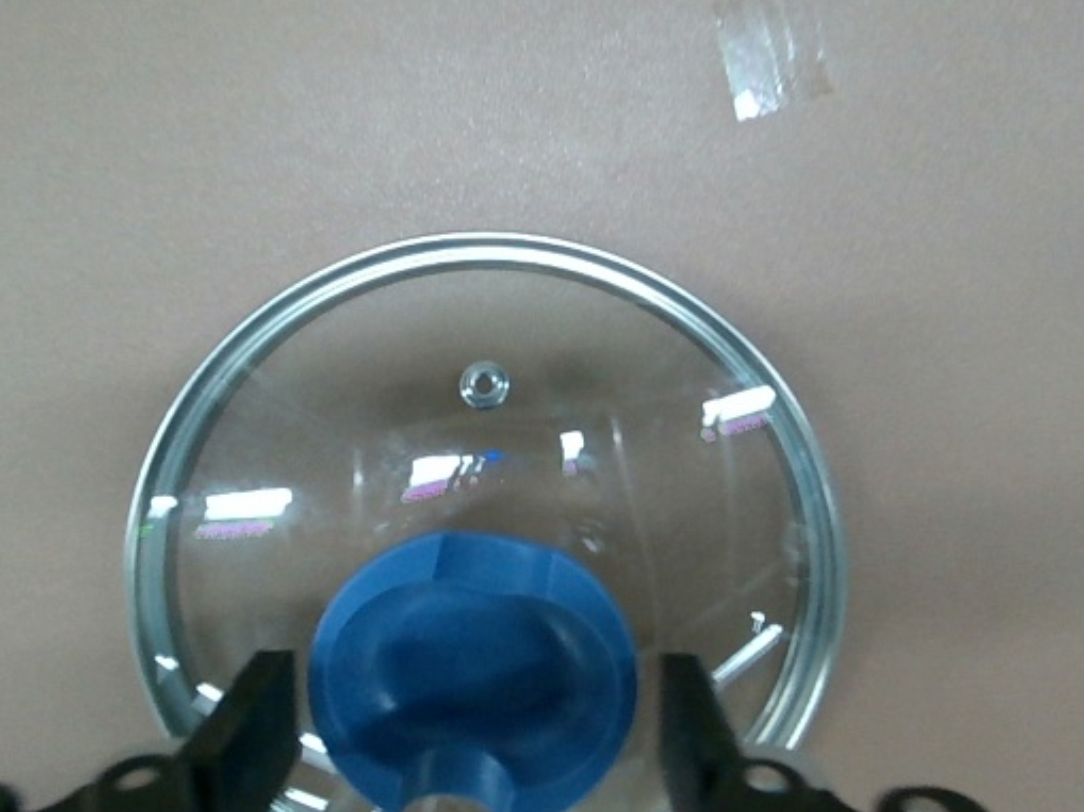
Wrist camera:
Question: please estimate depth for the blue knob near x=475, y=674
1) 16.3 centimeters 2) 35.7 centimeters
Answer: 1

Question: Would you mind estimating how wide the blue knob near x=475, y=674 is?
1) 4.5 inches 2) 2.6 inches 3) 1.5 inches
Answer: 2

